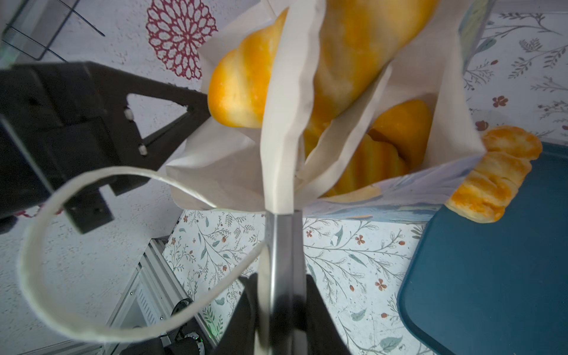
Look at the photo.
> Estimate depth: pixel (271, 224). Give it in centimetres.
~6.8cm
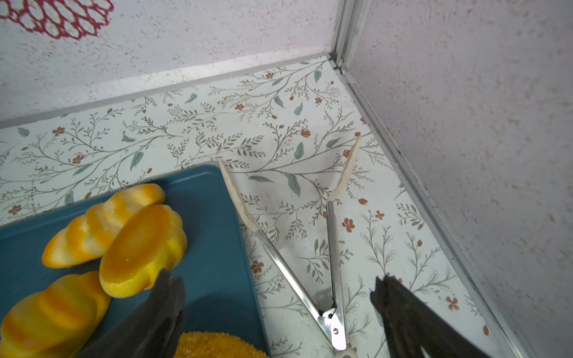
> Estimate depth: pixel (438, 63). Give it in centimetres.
~27.1cm
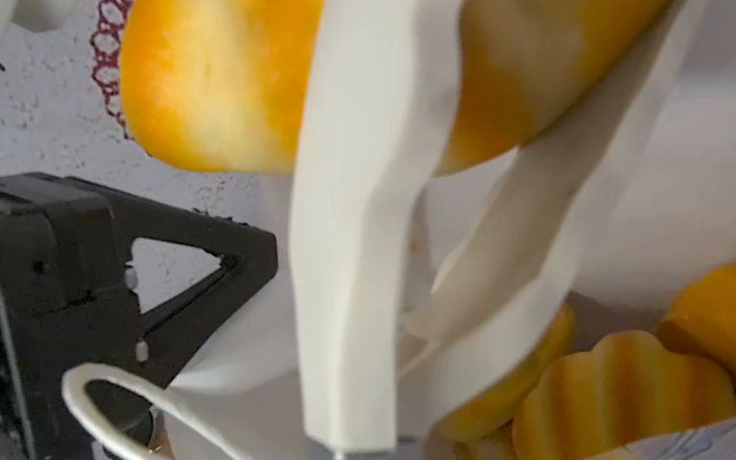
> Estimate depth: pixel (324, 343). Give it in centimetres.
~6.7cm
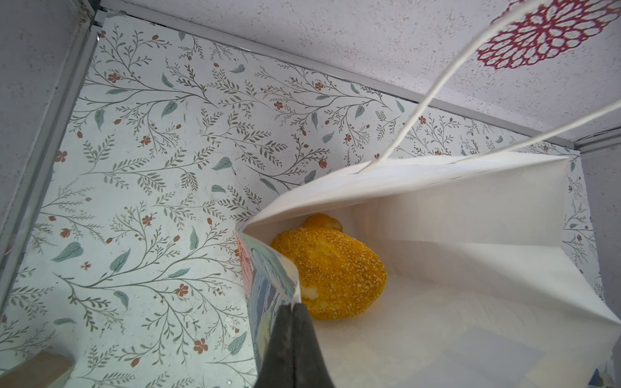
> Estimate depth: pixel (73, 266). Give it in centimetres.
~28.5cm
